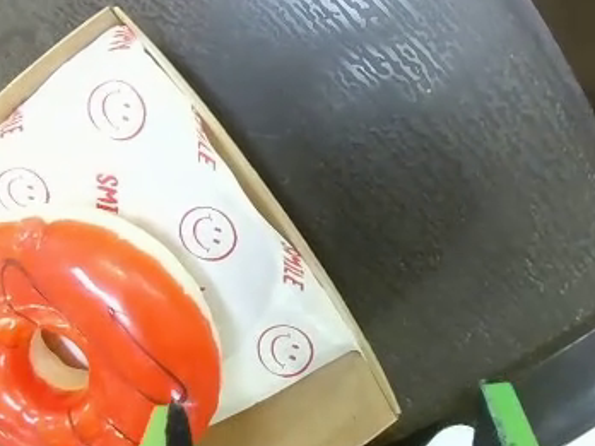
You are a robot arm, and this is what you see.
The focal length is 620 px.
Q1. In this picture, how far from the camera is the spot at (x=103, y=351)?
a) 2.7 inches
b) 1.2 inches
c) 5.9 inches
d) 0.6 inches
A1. c

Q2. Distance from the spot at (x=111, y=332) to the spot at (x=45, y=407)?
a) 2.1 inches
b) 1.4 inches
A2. b

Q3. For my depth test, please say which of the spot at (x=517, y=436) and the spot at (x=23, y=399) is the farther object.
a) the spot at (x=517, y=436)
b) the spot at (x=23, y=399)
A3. b

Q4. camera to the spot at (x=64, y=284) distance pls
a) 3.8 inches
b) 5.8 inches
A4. b

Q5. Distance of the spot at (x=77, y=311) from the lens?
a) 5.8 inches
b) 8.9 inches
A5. a

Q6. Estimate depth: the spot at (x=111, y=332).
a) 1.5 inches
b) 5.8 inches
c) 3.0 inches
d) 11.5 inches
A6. b

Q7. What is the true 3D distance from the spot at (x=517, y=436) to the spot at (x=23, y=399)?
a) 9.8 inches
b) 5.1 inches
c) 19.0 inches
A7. b

